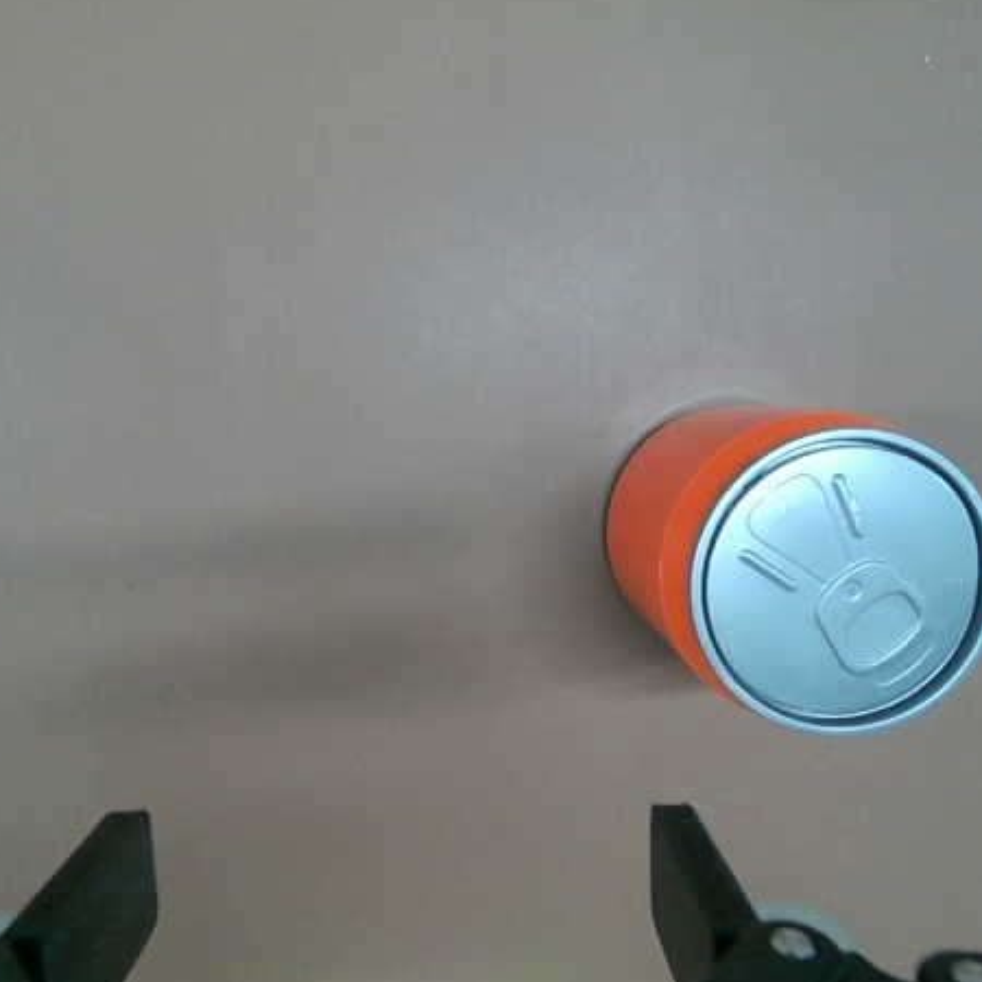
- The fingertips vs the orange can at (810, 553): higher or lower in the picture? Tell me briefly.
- In the picture, the fingertips appear lower than the orange can at (810, 553).
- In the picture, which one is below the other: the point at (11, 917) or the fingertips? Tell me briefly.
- In the picture, the point at (11, 917) is below the fingertips.
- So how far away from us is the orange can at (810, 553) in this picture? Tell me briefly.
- Maybe 17.1 inches.
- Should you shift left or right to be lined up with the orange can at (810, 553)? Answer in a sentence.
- For the orange can at (810, 553), it's right.
